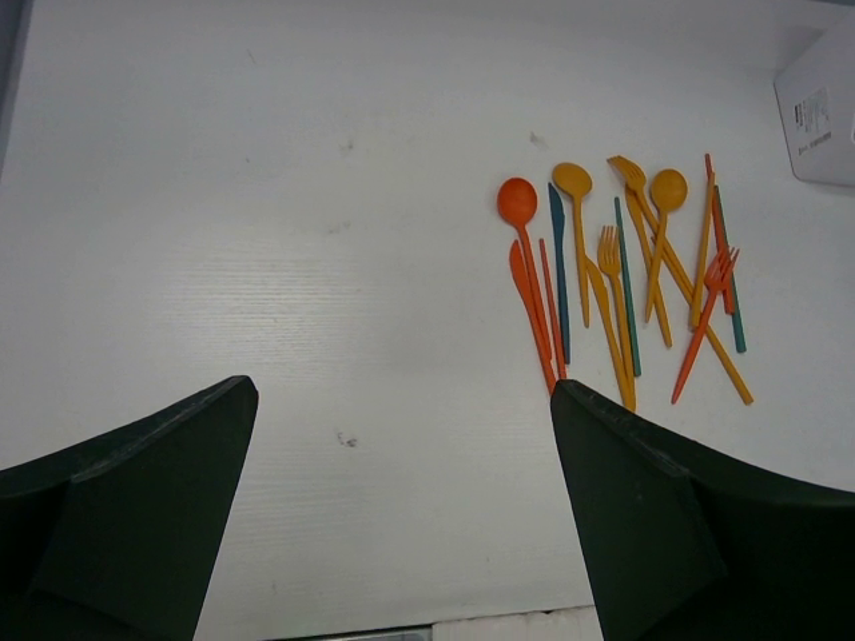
Q1. whats the distance to the orange spoon at (517, 196) from the gripper fingers
I need it in cm. Tell me briefly.
A1. roughly 38.5 cm

